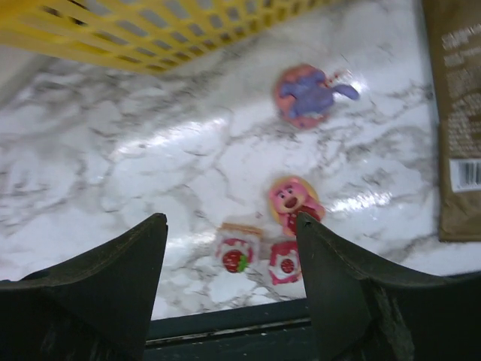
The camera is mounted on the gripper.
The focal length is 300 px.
Query: Suppose someone pokes the marble @ (106, 148) so it slides left in the picture; does it go away from the centre or toward the centre of the frame?
Result: away from the centre
Query: Is the right half of the image free of the marble @ (106, 148)?
Result: yes
